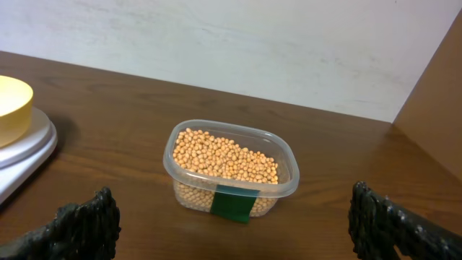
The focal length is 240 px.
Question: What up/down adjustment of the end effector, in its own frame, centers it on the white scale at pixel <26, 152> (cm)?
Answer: 6.4 cm down

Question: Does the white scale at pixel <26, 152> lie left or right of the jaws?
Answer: left

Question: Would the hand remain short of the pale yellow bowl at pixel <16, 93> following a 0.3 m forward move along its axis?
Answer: no

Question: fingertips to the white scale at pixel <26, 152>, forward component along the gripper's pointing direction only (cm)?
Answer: approx. 15.7 cm

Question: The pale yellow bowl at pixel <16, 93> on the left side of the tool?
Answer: yes

